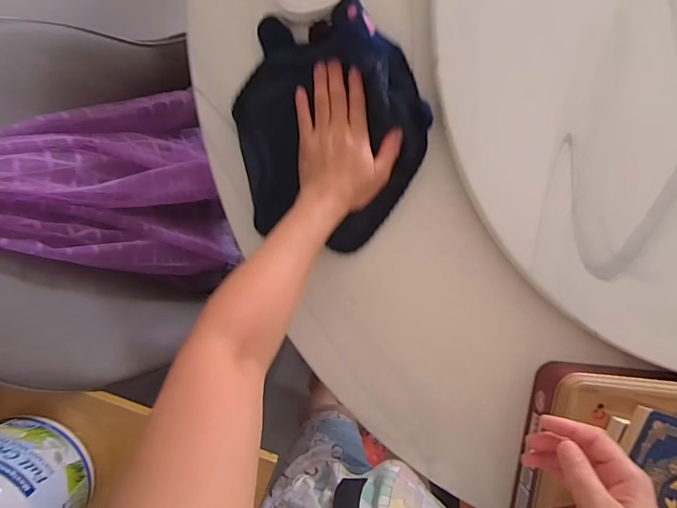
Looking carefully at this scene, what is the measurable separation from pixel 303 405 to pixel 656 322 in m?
0.733

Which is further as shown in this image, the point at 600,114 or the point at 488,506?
the point at 488,506

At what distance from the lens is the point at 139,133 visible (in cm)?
61.7

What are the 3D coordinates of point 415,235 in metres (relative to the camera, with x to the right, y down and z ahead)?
(0.085, -0.019, 0.516)

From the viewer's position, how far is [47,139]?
472mm

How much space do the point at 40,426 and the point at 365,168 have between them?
0.442m

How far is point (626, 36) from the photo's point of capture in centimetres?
48.3

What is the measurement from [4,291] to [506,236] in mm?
542

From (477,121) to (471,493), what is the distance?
0.438 metres

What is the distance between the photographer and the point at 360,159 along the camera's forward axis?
481mm

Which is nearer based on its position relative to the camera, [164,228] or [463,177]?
[463,177]

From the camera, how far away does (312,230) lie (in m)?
0.445

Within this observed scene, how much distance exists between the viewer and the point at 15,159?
427 mm

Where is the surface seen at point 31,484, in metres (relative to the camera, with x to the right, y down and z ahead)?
(-0.284, 0.212, 0.366)

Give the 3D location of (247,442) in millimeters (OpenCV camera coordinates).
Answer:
(-62, 126, 281)

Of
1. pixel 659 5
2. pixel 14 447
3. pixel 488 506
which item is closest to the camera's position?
pixel 14 447

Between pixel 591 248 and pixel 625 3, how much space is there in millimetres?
237

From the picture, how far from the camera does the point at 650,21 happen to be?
0.483 m

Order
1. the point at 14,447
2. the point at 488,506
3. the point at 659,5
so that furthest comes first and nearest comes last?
the point at 488,506
the point at 659,5
the point at 14,447

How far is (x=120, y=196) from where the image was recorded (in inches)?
20.42

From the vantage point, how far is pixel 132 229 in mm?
549

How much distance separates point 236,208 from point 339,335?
19.1cm
